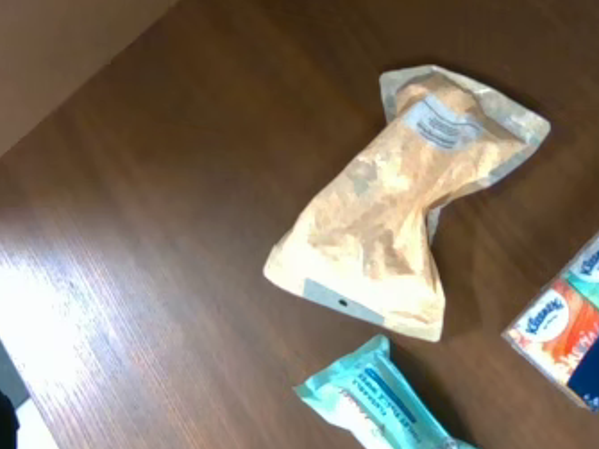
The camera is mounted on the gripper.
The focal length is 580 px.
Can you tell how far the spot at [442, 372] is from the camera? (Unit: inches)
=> The camera is 17.0 inches from the spot at [442, 372].
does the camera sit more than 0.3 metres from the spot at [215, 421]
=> Yes
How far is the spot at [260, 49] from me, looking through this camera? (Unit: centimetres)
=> Looks like 54.1 centimetres.
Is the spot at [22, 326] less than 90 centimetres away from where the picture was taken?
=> Yes
